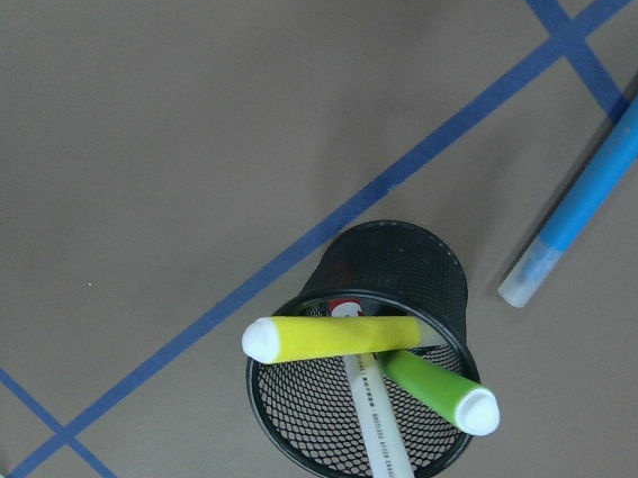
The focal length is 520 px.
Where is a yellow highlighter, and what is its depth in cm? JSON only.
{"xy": [276, 340], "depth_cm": 17.5}
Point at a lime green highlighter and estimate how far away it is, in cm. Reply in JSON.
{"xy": [466, 403], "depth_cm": 16.5}
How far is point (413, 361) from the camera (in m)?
0.204
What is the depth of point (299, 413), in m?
0.232
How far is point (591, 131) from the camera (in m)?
0.239
